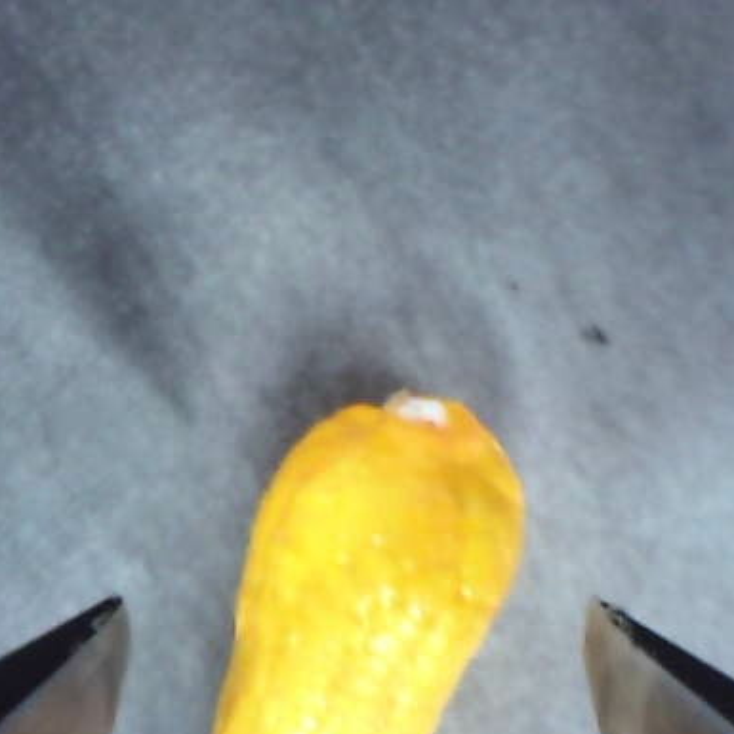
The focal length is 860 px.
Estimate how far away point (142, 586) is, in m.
0.180
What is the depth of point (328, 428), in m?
0.140
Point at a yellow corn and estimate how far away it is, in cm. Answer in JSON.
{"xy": [384, 553], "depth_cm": 12.6}
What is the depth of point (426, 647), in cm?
13.0
